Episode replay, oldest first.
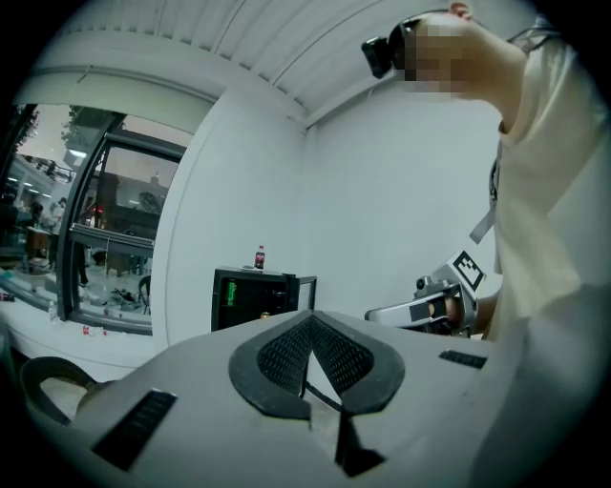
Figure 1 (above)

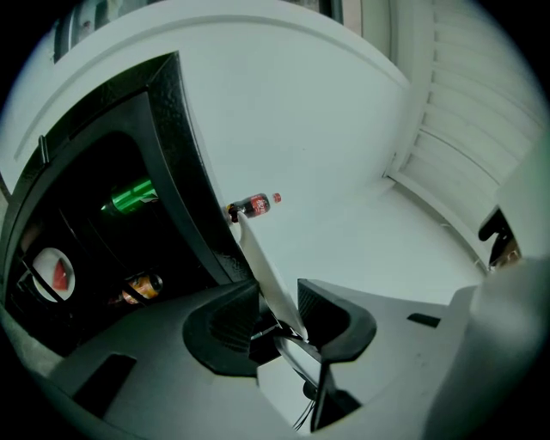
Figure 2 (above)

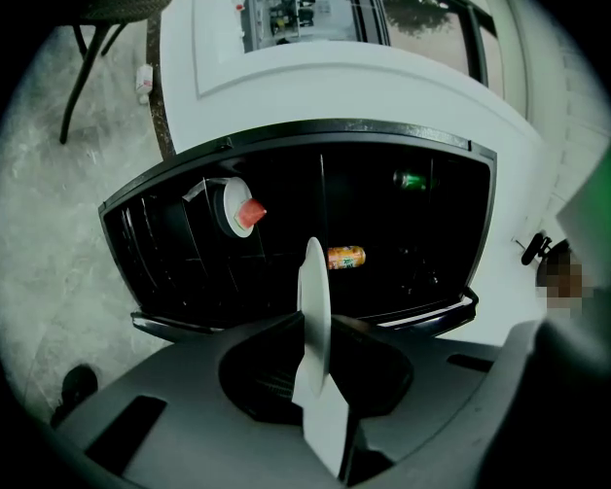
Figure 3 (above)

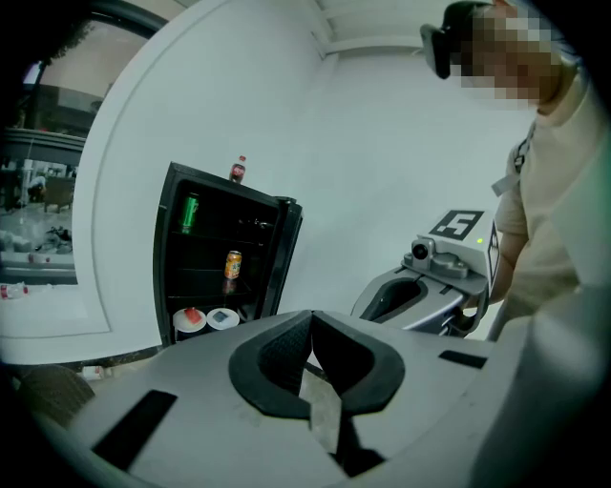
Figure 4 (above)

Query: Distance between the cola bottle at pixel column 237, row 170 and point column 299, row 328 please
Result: 65.0 centimetres
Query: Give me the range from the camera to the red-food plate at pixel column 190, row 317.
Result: 45.8 centimetres
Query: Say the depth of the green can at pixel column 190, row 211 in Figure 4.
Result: 38.9 centimetres
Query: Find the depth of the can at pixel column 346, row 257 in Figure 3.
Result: 39.0 centimetres
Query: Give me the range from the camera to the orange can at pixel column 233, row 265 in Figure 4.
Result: 56.3 centimetres
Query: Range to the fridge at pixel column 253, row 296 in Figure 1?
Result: 81.8 centimetres
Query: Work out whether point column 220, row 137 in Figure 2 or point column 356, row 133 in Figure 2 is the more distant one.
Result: point column 356, row 133 in Figure 2
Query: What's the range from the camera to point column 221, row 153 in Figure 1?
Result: 89.7 centimetres
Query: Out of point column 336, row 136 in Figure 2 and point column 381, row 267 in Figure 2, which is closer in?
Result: point column 336, row 136 in Figure 2
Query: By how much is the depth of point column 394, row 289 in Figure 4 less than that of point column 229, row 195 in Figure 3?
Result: 15.0 centimetres
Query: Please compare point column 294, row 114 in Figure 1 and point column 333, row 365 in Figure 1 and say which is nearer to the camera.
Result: point column 333, row 365 in Figure 1
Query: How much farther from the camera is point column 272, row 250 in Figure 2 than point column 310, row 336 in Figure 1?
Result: 60.4 centimetres
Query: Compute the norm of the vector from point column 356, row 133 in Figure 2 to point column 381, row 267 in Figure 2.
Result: 79.7 centimetres
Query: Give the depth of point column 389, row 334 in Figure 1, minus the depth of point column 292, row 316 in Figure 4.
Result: -2.7 centimetres
